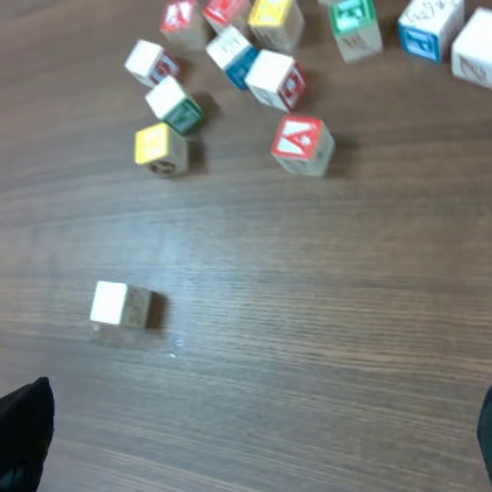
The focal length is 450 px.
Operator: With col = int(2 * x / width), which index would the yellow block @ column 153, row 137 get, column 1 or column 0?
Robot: column 0
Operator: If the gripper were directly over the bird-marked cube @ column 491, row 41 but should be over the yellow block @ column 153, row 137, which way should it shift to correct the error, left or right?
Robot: left
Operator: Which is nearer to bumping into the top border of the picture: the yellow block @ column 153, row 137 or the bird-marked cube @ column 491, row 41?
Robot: the bird-marked cube
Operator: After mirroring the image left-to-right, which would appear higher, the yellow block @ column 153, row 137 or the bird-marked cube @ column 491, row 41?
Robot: the bird-marked cube
